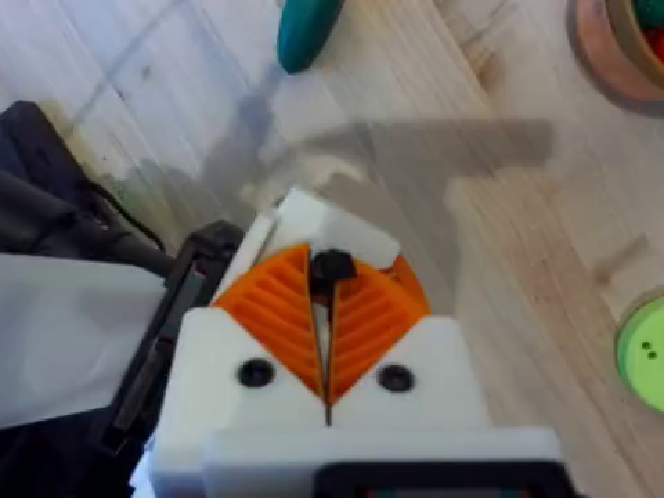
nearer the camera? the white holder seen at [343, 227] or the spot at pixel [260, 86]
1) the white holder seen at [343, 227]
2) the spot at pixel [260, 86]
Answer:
1) the white holder seen at [343, 227]
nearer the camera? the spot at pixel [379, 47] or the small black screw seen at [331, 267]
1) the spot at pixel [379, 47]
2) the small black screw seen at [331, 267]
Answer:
2) the small black screw seen at [331, 267]
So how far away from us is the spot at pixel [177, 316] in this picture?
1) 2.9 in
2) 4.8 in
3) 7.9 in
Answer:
3) 7.9 in
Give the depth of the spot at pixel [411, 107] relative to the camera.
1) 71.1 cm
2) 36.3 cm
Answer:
2) 36.3 cm
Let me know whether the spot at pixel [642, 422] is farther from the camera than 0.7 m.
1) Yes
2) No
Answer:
2) No
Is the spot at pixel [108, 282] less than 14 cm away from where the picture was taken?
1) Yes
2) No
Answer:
2) No
